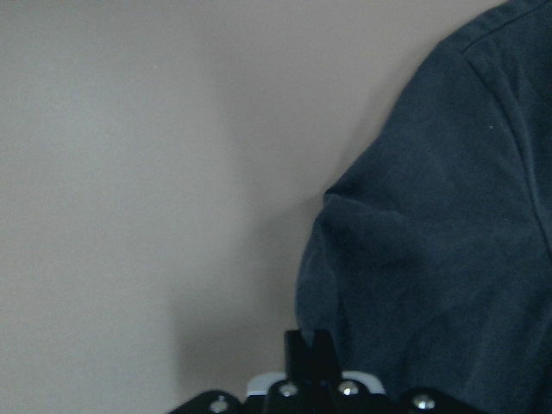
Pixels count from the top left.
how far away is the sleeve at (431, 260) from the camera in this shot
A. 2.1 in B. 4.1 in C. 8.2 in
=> C.
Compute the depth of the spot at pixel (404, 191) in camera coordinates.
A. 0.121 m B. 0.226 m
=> B.
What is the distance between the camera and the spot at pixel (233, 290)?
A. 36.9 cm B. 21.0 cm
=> B.
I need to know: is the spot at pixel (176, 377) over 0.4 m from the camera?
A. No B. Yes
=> A.
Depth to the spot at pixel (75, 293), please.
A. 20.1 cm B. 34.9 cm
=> A.
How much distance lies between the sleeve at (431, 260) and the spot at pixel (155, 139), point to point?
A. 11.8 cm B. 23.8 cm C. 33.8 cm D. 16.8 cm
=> D.
